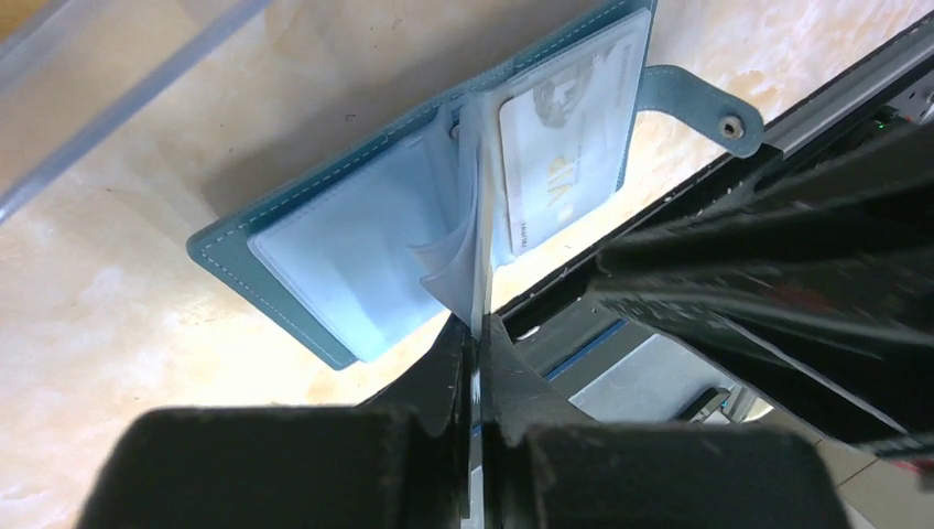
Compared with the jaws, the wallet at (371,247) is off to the left.
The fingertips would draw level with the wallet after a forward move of one centimetre.
